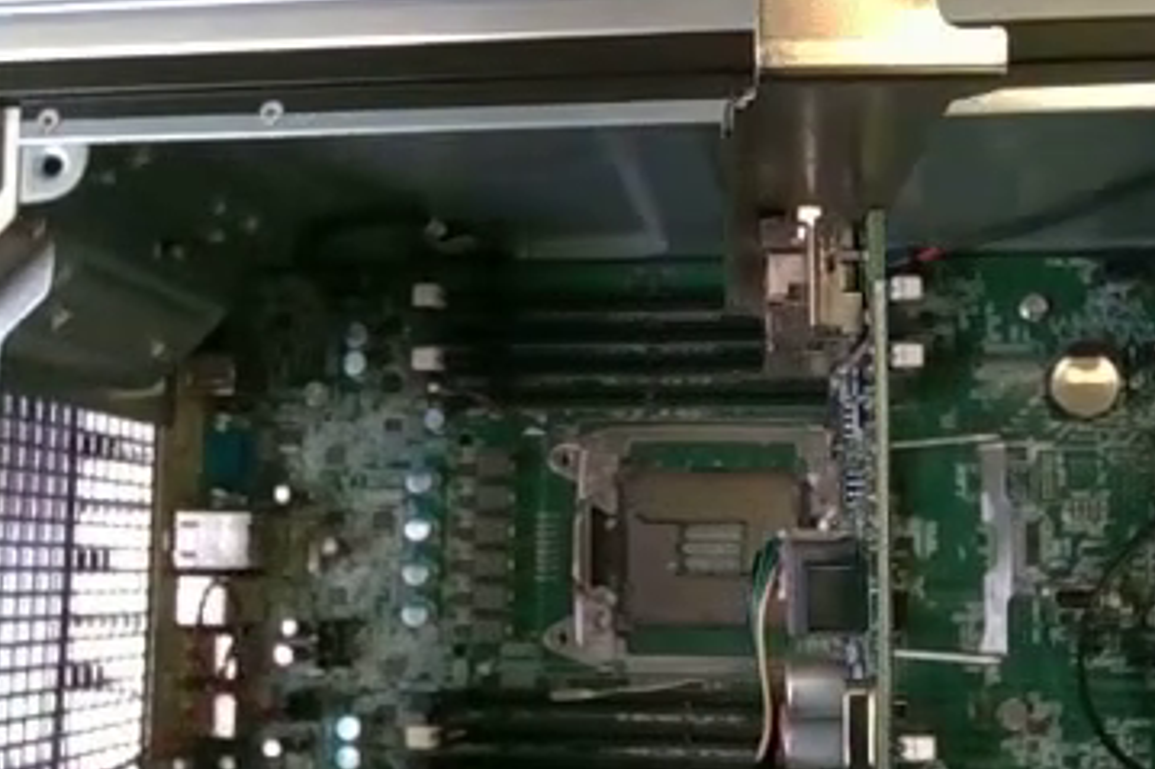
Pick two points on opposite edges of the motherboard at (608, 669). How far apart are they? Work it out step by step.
Real span: about 25.9 cm
Opposite edges: (236, 679), (1069, 657)
Span in the image = sqrt((1069 - 236)^2 + (679 - 657)^2) = 833 px
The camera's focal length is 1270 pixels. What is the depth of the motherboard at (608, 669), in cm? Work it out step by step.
Depth = focal length * real span / span in the image = 1270 * 25.9 / 833 = 39.5 cm
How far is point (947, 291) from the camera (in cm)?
39.3
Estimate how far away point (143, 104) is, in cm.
26.6
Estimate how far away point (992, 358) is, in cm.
39.0
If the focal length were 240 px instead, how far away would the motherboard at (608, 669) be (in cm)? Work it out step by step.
Depth = focal length * real span / span in the image = 240 * 25.9 / 833 = 7.5 cm
